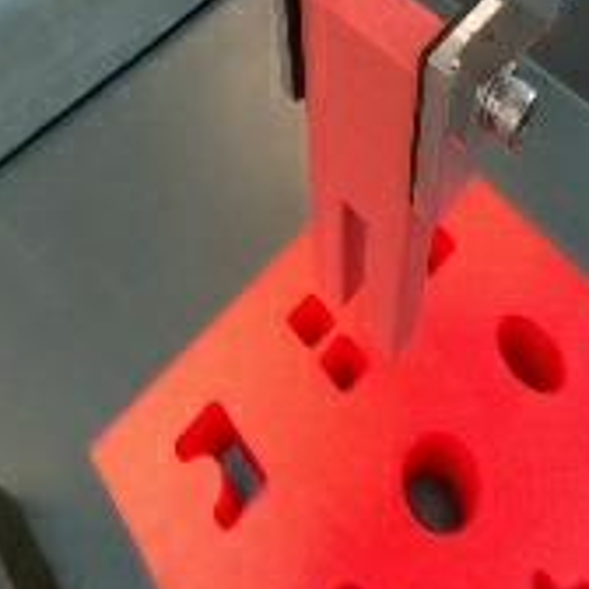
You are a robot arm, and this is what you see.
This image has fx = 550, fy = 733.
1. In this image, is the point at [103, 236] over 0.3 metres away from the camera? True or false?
true
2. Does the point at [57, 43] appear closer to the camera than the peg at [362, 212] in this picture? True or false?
false
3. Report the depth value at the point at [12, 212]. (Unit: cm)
38.8 centimetres
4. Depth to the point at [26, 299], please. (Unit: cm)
36.2 centimetres
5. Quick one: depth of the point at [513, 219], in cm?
29.4 centimetres
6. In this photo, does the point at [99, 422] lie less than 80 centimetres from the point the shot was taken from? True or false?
true
